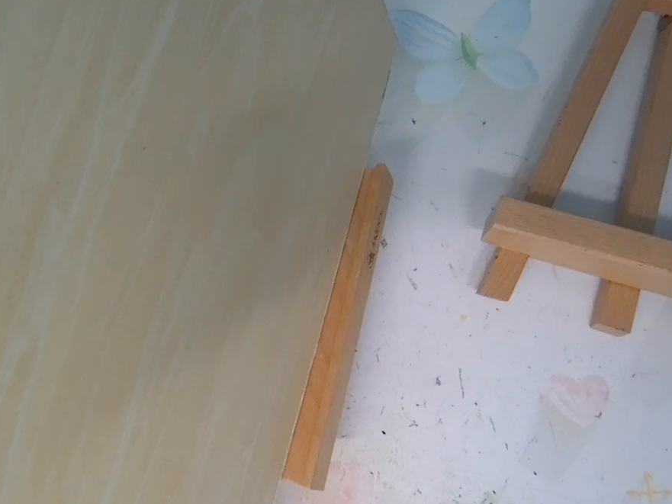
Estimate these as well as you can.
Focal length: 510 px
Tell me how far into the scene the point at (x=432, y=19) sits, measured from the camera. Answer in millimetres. Roughly 462 mm from the viewpoint.
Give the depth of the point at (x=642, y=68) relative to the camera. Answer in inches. The point at (x=642, y=68) sits about 17.7 in away.
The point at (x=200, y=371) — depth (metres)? 0.217 m or so.
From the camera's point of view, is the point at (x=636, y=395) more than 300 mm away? Yes.
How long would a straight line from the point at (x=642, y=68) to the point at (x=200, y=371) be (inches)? About 15.8 in.
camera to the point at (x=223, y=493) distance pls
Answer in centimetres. 23.9 cm from the camera.
